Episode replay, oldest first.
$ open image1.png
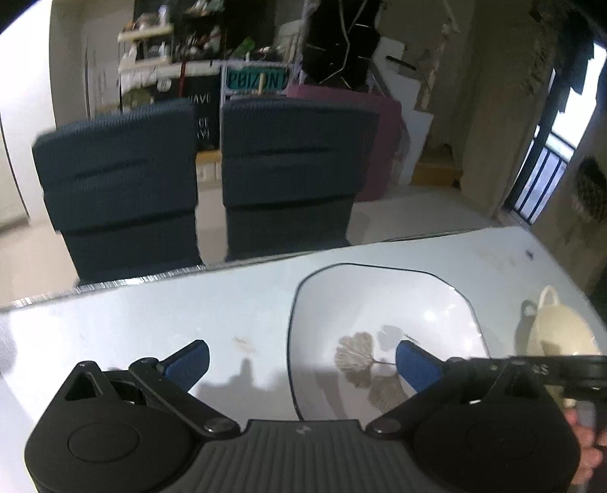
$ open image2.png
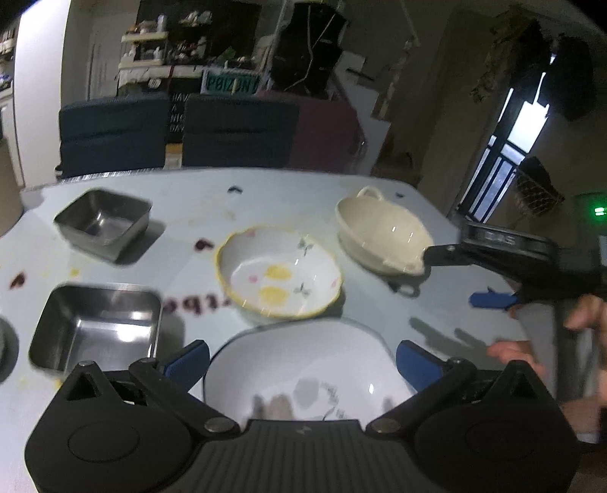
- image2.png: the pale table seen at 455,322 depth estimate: 377 mm
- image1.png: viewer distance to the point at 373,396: 223 mm
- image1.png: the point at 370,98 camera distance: 1337 mm
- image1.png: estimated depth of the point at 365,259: 340 mm
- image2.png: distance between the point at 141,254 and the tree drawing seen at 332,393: 282 mm
